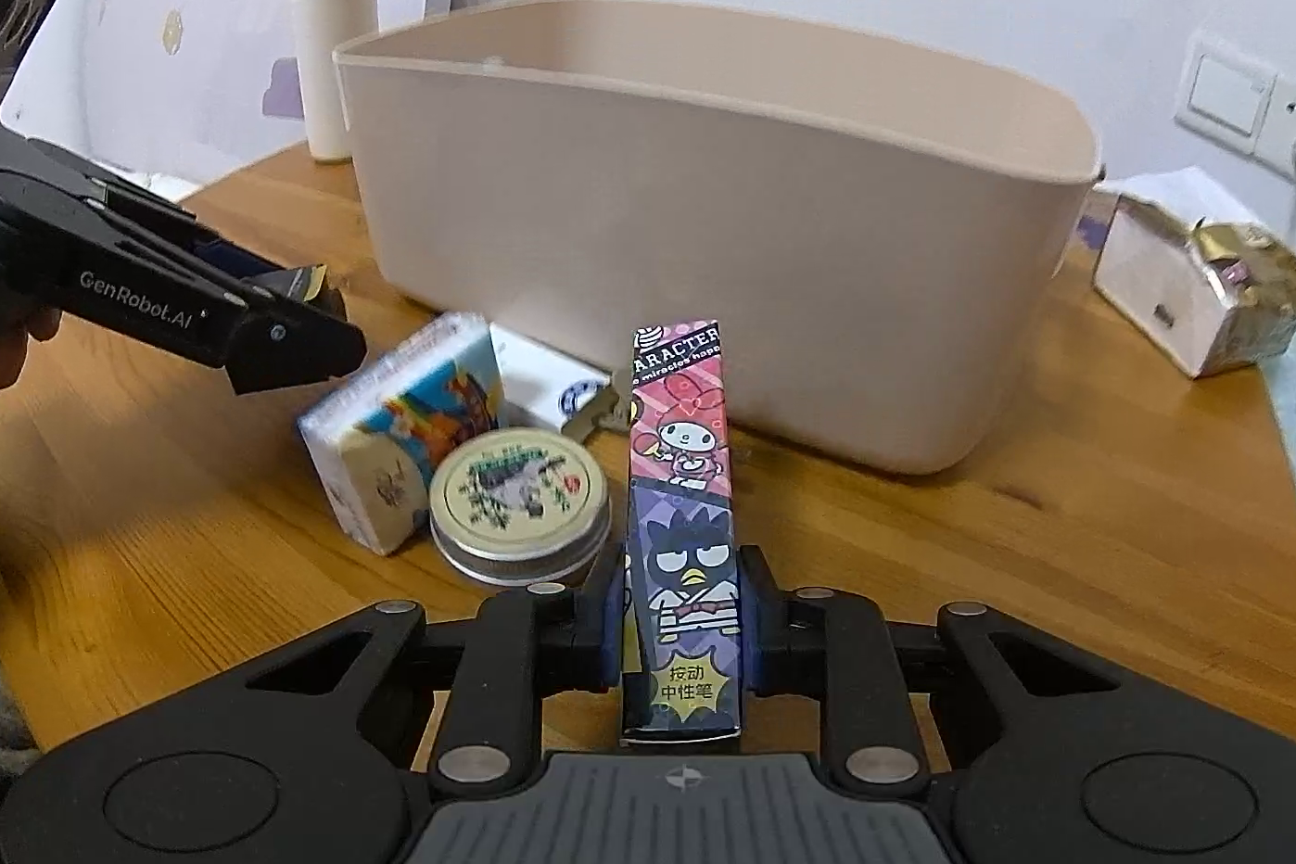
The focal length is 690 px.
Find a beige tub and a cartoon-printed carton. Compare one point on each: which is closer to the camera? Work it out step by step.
Beige tub: at (871, 205), depth ≈ 16.8 cm
Cartoon-printed carton: at (680, 527), depth ≈ 13.0 cm
Compare the depths: 13.0 < 16.8
Answer: cartoon-printed carton
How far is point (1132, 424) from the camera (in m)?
0.270
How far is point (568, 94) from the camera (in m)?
0.182
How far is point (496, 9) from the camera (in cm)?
32.6
